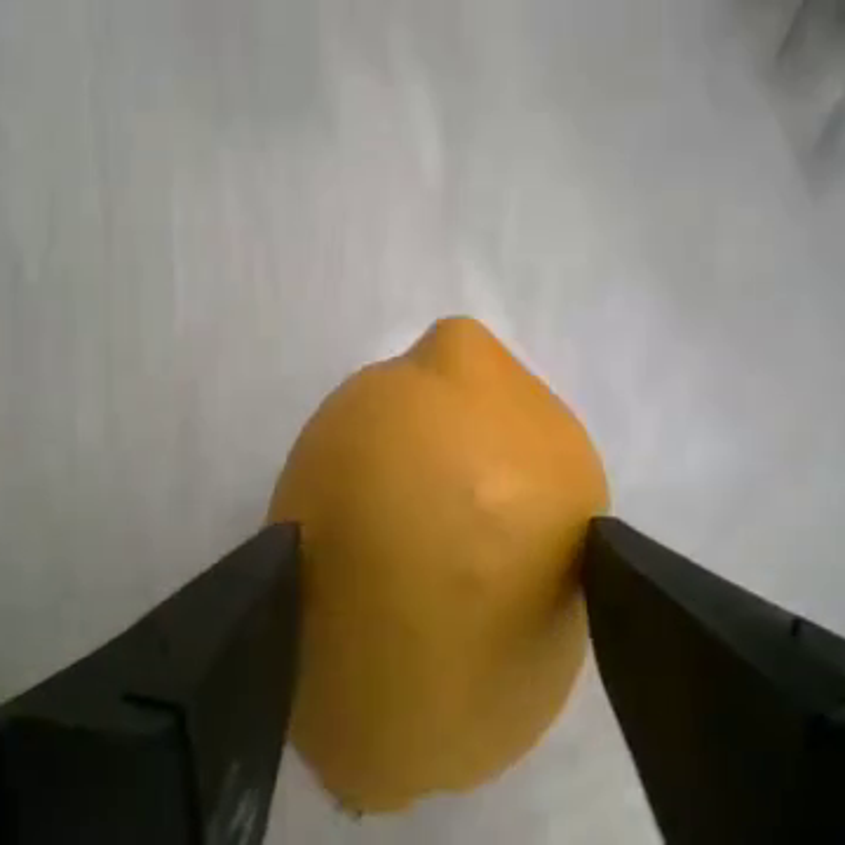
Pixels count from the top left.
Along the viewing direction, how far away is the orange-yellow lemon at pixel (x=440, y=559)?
0.103 m
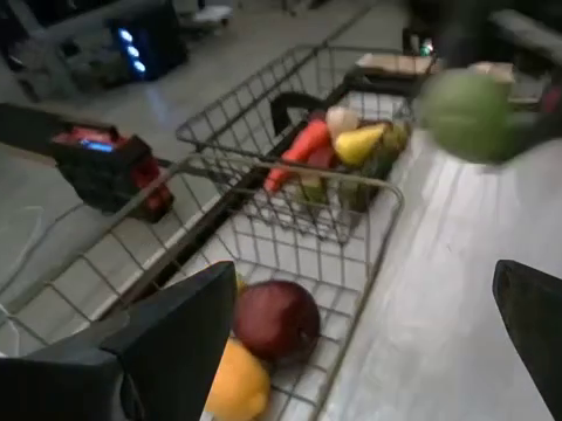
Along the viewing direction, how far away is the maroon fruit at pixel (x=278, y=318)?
0.296 m
